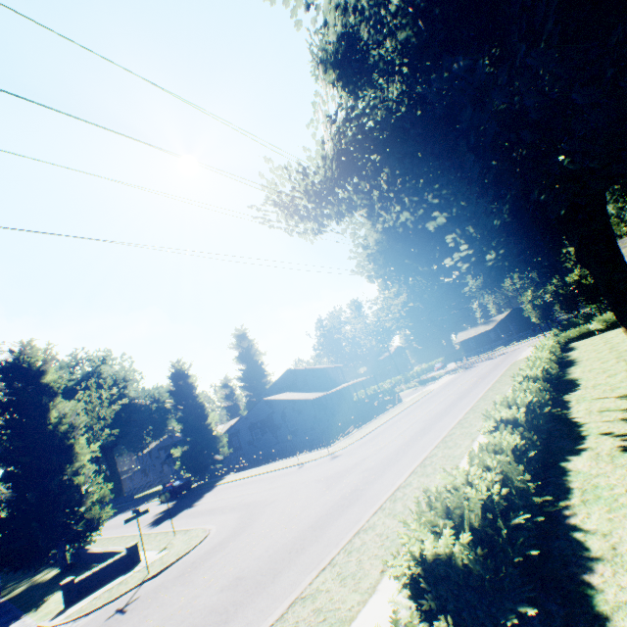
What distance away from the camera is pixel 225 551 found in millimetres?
12031

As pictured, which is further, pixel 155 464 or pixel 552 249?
pixel 155 464

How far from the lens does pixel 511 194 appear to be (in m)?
9.53

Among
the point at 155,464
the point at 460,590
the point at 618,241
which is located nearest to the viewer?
the point at 460,590

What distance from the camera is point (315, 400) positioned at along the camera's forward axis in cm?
4044

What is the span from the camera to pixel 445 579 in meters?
4.66

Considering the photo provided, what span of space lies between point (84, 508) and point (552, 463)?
1083 inches

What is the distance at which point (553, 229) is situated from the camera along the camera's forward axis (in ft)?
33.4

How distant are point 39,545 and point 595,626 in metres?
28.3

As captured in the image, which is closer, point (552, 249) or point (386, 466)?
point (552, 249)

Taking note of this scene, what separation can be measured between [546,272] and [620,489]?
15.3m

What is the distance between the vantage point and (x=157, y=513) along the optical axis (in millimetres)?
28734

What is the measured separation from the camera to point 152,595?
420 inches

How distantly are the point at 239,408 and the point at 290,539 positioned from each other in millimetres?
66692

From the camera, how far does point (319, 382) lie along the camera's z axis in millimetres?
47375

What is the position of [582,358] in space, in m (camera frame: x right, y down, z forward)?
(18.11, 3.00, 21.11)

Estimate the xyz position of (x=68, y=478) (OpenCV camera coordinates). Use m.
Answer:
(-17.12, 11.52, 21.88)

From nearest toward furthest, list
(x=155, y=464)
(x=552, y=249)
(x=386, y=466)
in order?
(x=552, y=249)
(x=386, y=466)
(x=155, y=464)

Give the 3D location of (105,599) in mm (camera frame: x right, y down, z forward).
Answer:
(-7865, 10789, 11844)

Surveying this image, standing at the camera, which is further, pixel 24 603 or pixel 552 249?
pixel 24 603

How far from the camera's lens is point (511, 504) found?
6.04m

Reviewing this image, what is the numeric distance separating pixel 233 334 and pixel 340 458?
5233cm

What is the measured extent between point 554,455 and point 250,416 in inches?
1390
